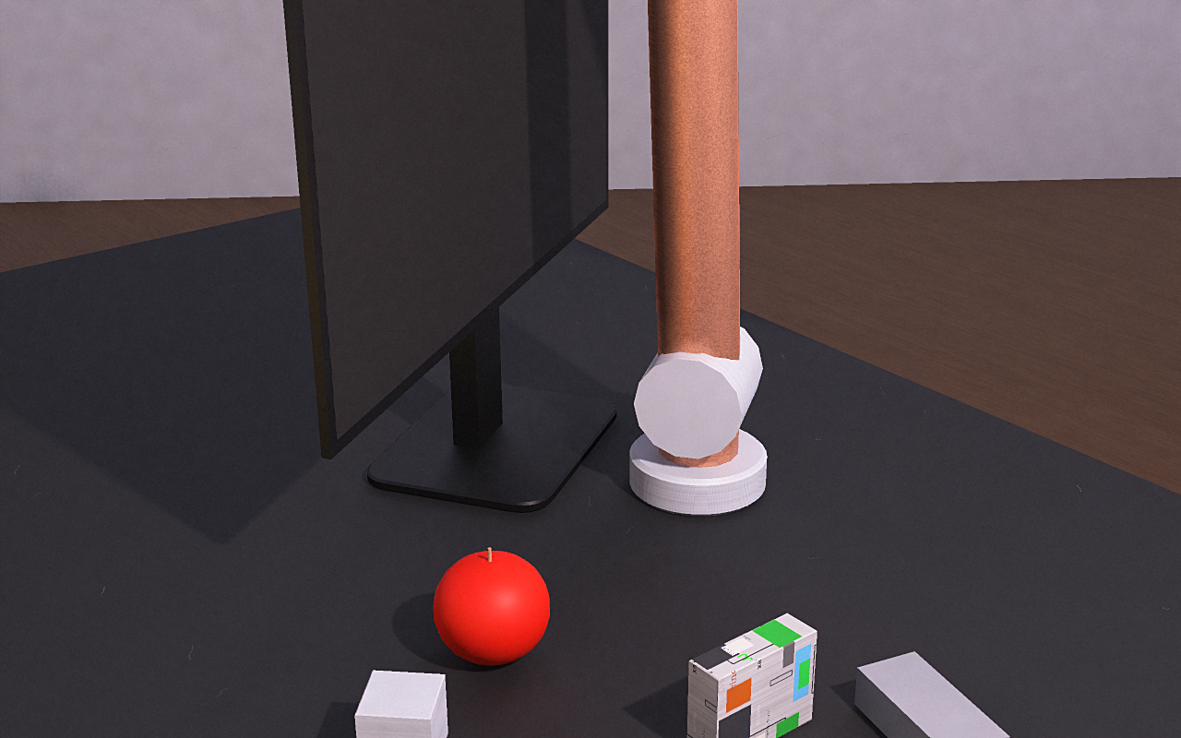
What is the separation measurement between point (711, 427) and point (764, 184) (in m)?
3.040

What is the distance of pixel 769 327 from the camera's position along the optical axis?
5.480 feet

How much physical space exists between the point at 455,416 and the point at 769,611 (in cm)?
36.3

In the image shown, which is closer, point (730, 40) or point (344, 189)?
point (344, 189)

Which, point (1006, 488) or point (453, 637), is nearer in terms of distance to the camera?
point (453, 637)

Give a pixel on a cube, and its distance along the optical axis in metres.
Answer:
(402, 706), 0.976 metres

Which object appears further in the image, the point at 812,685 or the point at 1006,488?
the point at 1006,488

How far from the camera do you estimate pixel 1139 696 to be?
1061mm

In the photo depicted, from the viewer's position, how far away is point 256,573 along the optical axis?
1.214 metres

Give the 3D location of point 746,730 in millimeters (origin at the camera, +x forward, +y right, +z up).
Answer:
(996, 100, -231)

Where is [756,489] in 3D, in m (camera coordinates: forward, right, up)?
(1.305, 0.139, -0.101)

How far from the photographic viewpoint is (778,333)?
165.4cm

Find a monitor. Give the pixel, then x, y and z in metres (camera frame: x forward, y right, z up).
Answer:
(446, 224), at (1.230, -0.114, 0.114)

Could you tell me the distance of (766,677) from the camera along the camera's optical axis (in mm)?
991

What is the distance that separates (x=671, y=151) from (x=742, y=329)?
19.5 centimetres

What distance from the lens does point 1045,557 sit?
4.033 feet

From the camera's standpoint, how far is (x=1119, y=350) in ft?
10.453

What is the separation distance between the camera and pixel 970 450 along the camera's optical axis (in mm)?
1400

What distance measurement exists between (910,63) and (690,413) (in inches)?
120.95
